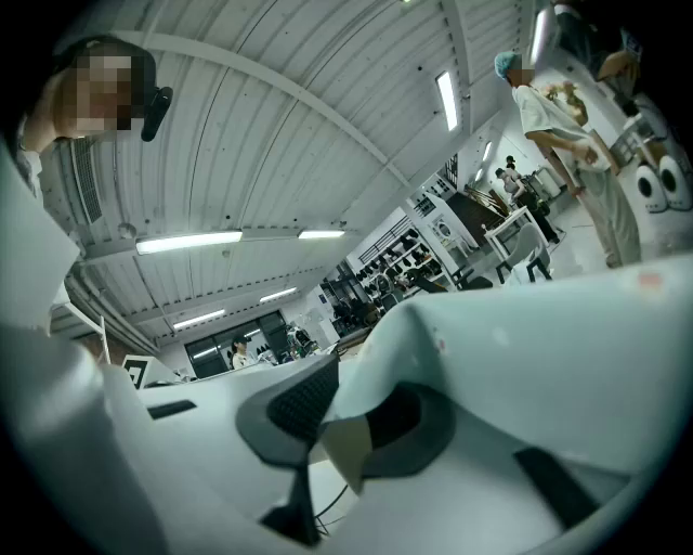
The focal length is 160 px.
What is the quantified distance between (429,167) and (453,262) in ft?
7.93

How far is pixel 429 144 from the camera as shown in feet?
8.94

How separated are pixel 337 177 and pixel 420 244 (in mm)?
2241

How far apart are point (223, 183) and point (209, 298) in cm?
278.9

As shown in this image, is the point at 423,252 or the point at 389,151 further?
the point at 423,252

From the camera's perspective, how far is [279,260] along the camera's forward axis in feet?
12.54

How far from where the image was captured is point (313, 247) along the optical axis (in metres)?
4.26

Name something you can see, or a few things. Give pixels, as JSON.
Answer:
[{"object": "tablecloth", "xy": [521, 348]}]

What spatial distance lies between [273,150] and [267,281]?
11.662 feet

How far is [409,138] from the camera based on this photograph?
234.0 centimetres

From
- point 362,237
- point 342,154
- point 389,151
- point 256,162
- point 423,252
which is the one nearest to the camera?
point 256,162

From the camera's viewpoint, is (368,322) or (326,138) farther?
(368,322)

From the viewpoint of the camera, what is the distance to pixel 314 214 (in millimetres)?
3022

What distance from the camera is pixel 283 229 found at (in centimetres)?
280.3

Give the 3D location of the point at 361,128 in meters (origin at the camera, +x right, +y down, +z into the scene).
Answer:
(0.206, -2.001, 1.781)

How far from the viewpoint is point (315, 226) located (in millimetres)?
3420

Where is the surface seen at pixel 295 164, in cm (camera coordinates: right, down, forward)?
(-65.9, -143.6, 182.7)

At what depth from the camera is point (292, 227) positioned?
2.99 meters
